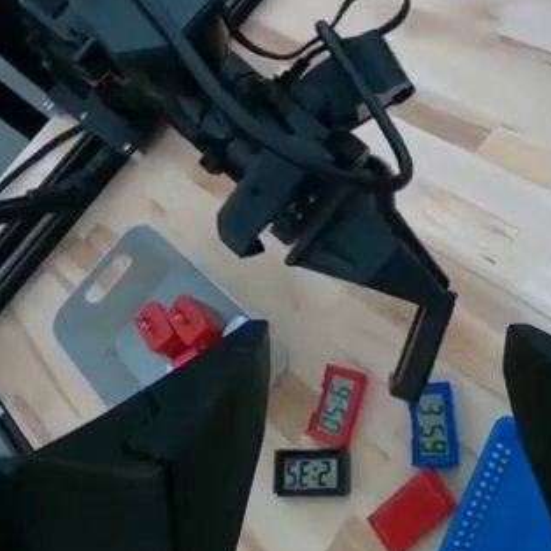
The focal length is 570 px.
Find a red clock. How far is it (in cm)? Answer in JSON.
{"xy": [336, 402], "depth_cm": 48.3}
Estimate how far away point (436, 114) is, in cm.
57.9
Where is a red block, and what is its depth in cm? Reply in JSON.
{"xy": [409, 509], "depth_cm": 42.5}
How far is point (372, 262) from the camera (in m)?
0.290
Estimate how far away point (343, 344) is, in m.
0.514
